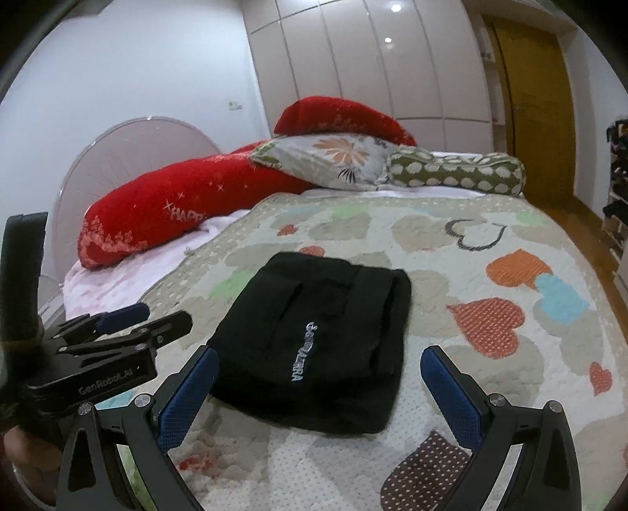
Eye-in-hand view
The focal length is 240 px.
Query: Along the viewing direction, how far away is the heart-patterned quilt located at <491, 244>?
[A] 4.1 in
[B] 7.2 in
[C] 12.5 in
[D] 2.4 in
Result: C
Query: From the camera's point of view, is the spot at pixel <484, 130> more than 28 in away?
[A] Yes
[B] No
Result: A
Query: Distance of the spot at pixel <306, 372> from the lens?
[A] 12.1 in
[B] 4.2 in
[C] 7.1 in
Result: C
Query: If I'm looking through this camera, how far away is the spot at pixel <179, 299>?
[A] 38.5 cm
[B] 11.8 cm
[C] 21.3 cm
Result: A
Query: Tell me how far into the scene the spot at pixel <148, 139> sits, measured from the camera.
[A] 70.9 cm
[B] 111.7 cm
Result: B
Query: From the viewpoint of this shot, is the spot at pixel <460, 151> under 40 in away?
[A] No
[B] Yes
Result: A
